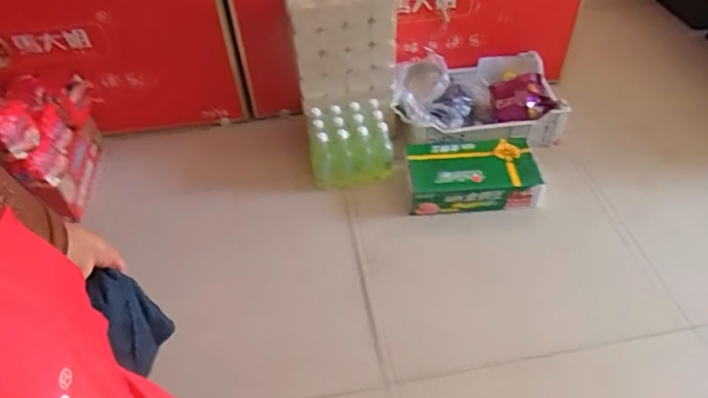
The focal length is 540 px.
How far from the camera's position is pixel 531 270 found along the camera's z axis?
5.495 ft

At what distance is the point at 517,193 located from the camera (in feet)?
5.429

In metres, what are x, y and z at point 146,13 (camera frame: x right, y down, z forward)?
(-0.670, -0.600, 1.758)

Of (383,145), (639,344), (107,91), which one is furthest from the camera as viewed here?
(107,91)

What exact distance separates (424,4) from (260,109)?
68.9cm

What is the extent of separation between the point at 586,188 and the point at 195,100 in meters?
1.409

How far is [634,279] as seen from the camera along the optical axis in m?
1.591

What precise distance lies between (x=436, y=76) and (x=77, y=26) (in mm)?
1193

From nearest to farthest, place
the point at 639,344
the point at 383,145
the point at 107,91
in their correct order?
the point at 639,344 < the point at 383,145 < the point at 107,91

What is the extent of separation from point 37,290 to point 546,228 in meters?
1.673

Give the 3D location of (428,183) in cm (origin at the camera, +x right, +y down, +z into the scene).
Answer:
(23.4, -4.7, 171.3)

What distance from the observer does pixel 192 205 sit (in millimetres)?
1974

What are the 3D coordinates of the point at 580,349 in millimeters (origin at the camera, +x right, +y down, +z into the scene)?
(605, 400, 1452)

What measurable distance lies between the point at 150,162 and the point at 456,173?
1.122m

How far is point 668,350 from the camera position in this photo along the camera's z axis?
1.417 meters

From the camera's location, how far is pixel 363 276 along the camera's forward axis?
1.676 meters

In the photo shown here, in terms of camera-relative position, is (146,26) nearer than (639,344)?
No

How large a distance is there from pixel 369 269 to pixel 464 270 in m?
0.300

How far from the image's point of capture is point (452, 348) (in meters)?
1.494

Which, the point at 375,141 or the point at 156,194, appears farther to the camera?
the point at 156,194

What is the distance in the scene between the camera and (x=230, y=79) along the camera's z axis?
1.942 metres

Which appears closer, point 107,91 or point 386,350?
point 386,350

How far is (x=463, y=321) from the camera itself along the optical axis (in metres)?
1.563
